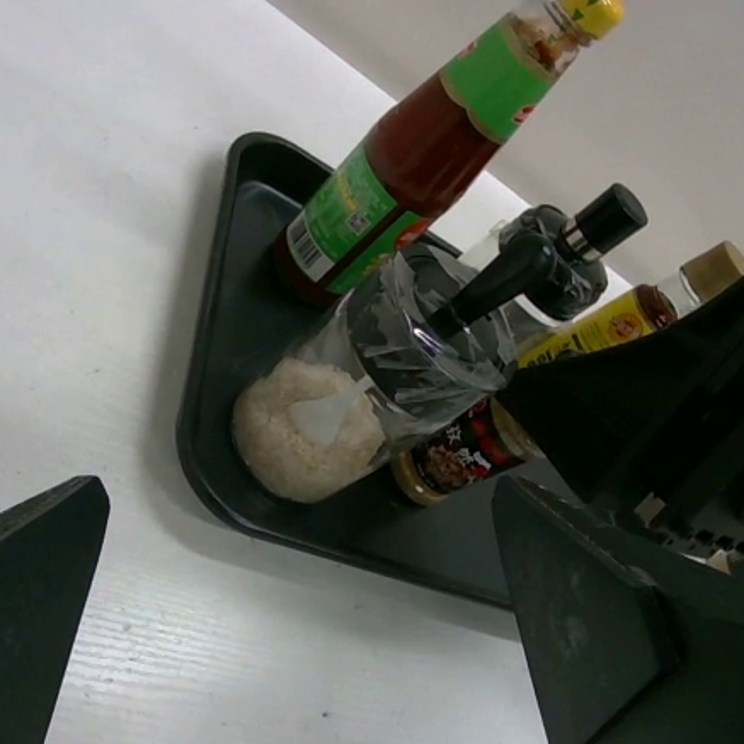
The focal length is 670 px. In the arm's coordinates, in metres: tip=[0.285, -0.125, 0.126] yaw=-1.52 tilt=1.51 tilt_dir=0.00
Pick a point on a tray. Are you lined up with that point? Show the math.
Tray: pixel (441, 545)
Where the gripper would land if lowered straight down: (100, 623)
Error right in the image ~ 0.165 m
Error up in the image ~ 0.070 m
Image right, in the arm's axes = (cos(yaw), sin(yaw)) = (cos(-1.52), sin(-1.52)) = (0.051, -0.999)
Image up, in the arm's axes = (-sin(yaw), cos(yaw)) = (0.999, 0.051)
Move = error right * image right + error up * image up = 0.165 * (0.051, -0.999) + 0.070 * (0.999, 0.051) = (0.078, -0.161) m
New position = tip + move = (0.285, -0.125) + (0.078, -0.161) = (0.363, -0.286) m
Length of the move = sqrt(0.078**2 + (-0.161)**2) = 0.179 m
Lined up (within 0.02 m)? 0.179 >= 0.02, so no
